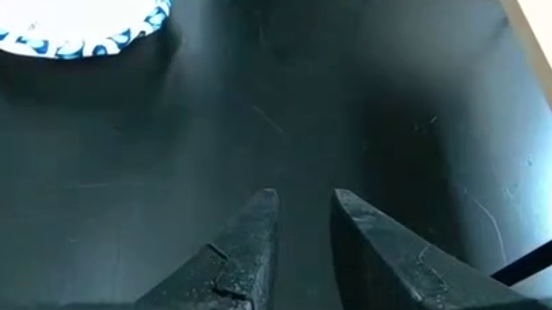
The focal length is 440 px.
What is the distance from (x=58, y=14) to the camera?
375 millimetres

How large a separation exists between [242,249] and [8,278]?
244mm

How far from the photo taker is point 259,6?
44.4 centimetres

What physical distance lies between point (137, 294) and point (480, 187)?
27.8 cm

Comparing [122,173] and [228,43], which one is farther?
[228,43]

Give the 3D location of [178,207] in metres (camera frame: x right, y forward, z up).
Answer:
(-0.067, 0.303, -0.036)

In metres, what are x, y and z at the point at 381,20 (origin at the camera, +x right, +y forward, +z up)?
(0.113, 0.471, 0.144)

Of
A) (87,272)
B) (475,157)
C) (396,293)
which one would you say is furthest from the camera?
(475,157)

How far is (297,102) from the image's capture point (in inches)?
14.92

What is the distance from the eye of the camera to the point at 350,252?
8.9 cm

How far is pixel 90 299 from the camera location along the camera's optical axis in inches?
10.21

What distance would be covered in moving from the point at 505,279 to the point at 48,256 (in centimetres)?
26.5

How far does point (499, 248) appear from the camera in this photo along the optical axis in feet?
1.11

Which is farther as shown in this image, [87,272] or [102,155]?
[102,155]

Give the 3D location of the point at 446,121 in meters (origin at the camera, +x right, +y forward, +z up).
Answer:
(0.156, 0.403, 0.031)

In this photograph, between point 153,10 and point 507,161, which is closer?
point 153,10

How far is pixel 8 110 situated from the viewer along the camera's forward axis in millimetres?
318

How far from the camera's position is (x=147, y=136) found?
33.0 cm

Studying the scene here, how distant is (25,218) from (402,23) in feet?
1.31

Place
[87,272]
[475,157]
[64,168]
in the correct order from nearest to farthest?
1. [87,272]
2. [64,168]
3. [475,157]

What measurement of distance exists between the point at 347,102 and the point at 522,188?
16.5cm

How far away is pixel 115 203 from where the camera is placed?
296 millimetres

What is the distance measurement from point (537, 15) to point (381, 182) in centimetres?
15.6
